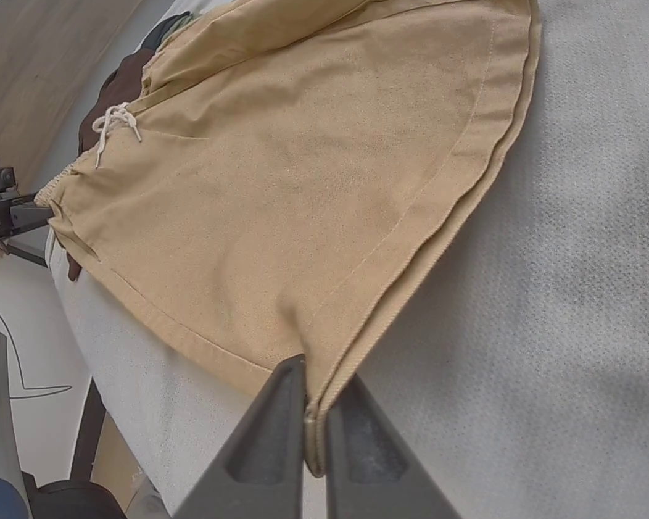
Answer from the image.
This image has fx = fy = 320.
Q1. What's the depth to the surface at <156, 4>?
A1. ~790mm

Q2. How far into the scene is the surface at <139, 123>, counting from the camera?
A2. ~299mm

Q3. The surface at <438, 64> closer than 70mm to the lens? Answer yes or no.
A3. no

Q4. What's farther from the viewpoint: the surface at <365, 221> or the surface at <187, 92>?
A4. the surface at <187, 92>

